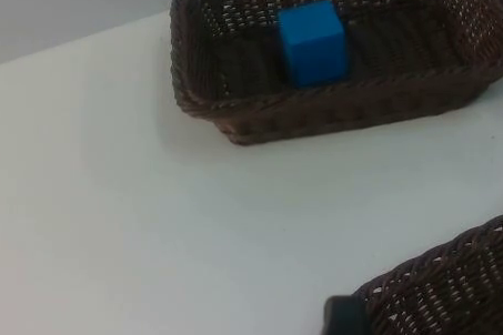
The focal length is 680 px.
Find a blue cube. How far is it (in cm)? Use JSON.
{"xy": [311, 27], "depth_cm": 59.1}
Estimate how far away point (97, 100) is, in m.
0.661
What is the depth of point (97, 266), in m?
0.531
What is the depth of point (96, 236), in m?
0.551
